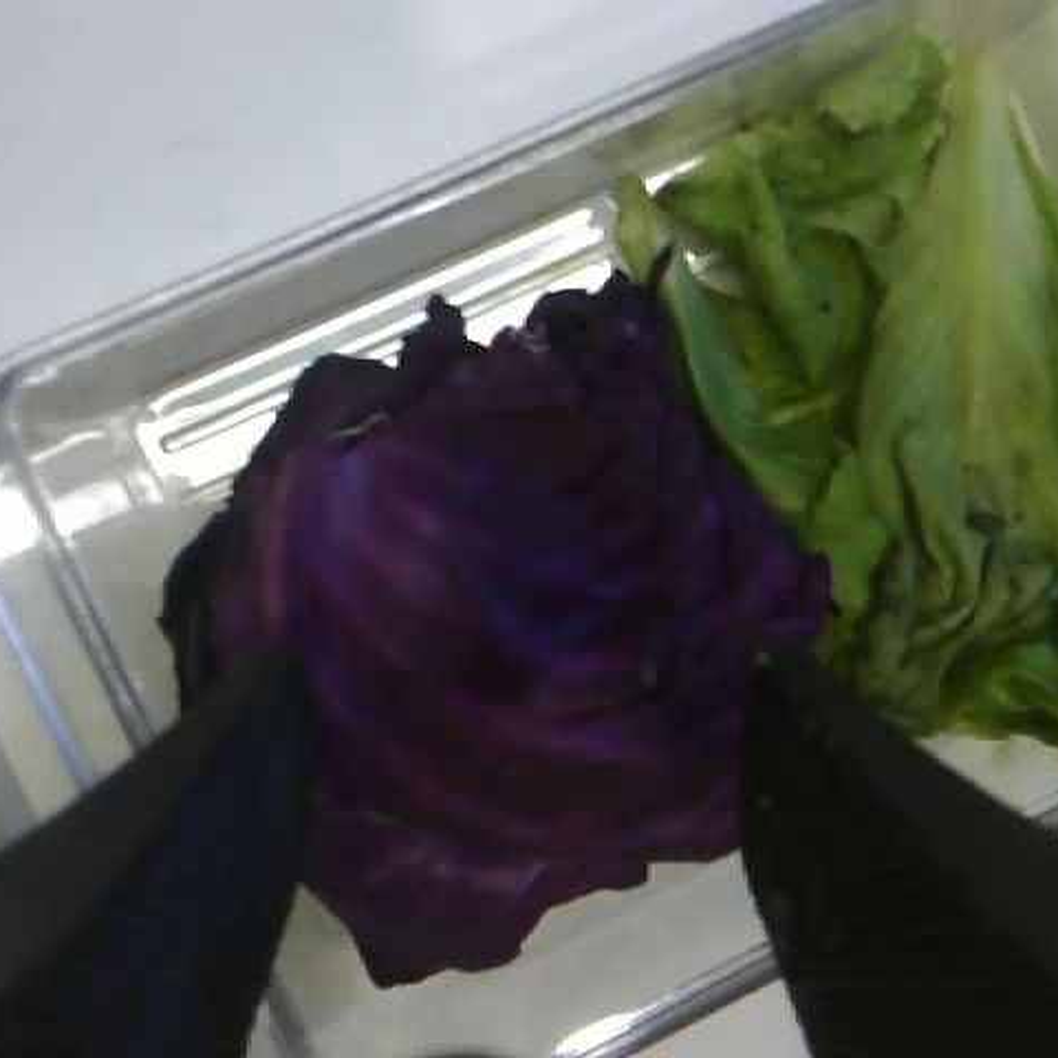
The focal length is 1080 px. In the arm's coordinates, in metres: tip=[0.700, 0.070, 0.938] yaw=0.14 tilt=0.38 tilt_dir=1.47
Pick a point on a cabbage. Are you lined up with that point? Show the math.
Cabbage: pixel (516, 574)
Where the gripper would land: (494, 657)
Error right in the image ≈ 0.004 m
Error up in the image ≈ 0.013 m
Image right, in the arm's axes = (cos(yaw), sin(yaw)) = (cos(0.14), sin(0.14)) = (0.990, 0.140)
Image up, in the arm's axes = (-sin(yaw), cos(yaw)) = (-0.140, 0.990)
Move = error right * image right + error up * image up = 0.004 * (0.990, 0.140) + 0.013 * (-0.140, 0.990) = (0.002, 0.013) m
New position = tip + move = (0.700, 0.070) + (0.002, 0.013) = (0.702, 0.083) m
Distance to move = sqrt(0.002^2 + 0.013^2) = 0.013 m
Lined up (within 0.02 m)? 0.013 < 0.02, so yes
